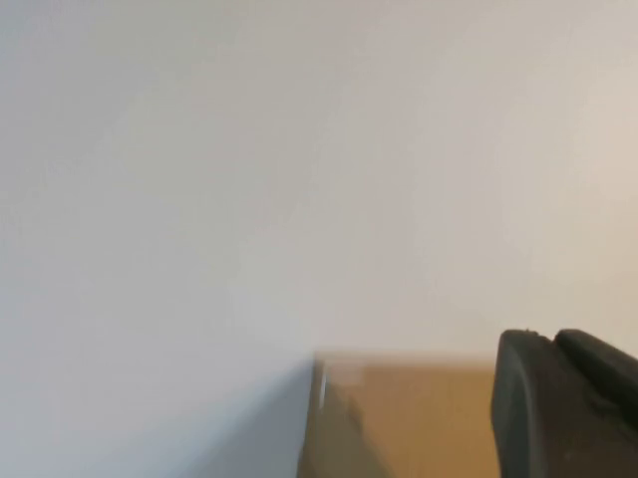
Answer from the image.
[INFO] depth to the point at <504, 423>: 4.3 in.
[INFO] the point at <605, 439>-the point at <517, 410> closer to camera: The point at <605, 439>.
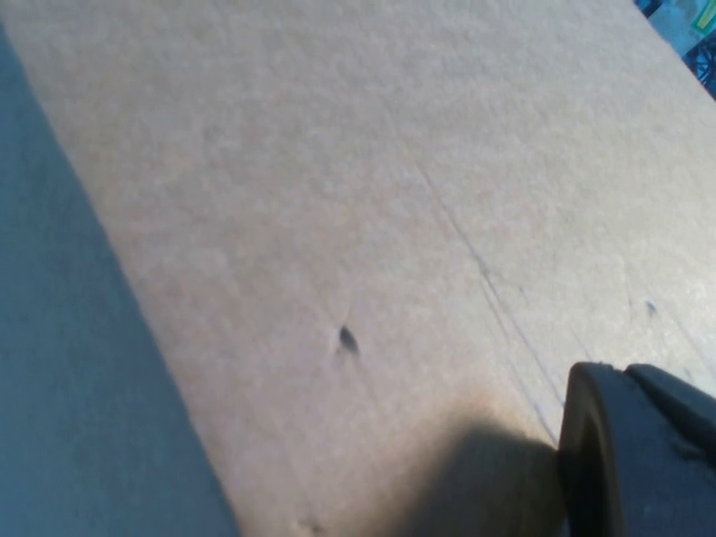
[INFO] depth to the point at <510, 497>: 4.4 in.
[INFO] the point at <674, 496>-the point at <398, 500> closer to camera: The point at <674, 496>.
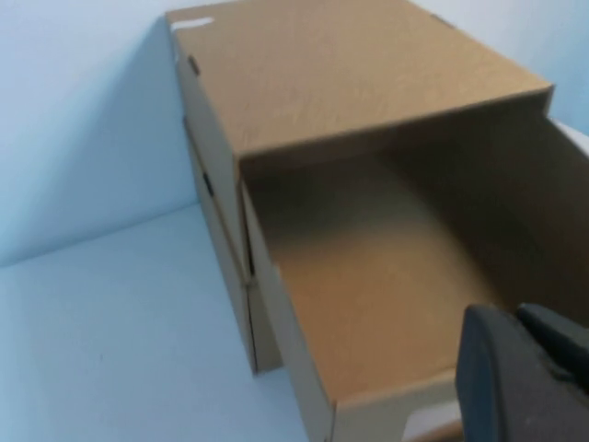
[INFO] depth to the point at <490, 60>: 20.1 in.
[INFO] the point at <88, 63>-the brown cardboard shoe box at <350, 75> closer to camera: The brown cardboard shoe box at <350, 75>.
